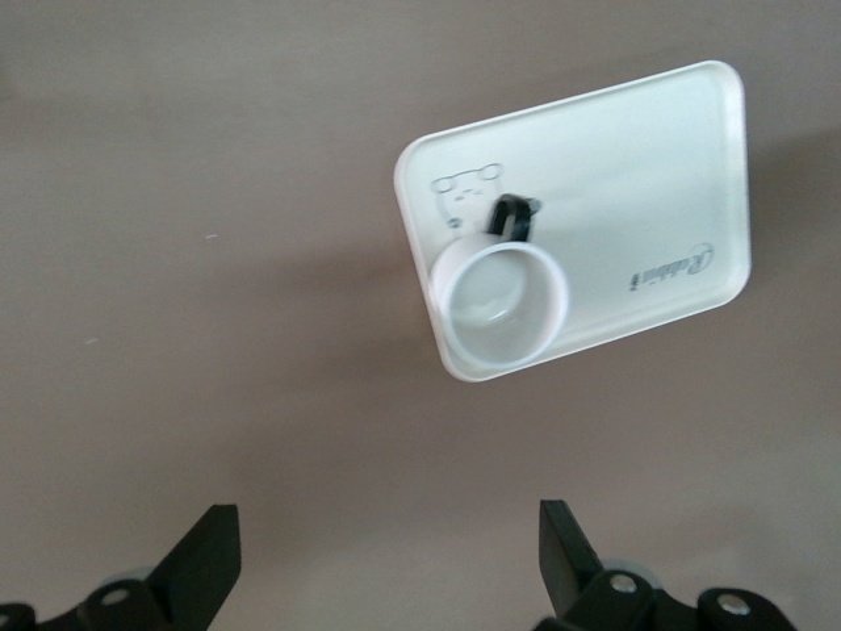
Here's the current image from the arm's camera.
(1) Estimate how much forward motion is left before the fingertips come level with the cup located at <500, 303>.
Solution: It's 30.1 cm.
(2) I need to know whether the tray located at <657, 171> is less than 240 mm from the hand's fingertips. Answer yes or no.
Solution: No
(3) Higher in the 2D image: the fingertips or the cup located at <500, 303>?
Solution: In the 2D image, the cup located at <500, 303> appears higher than the fingertips.
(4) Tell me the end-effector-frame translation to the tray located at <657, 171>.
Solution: It's 21.6 cm right, 16.9 cm up and 30.0 cm forward in the gripper's frame.
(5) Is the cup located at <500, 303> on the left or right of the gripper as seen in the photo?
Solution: My answer: right.
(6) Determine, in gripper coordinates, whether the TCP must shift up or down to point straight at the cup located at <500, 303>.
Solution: To aim directly at the cup located at <500, 303>, the end effector must shift, in its own frame, up.
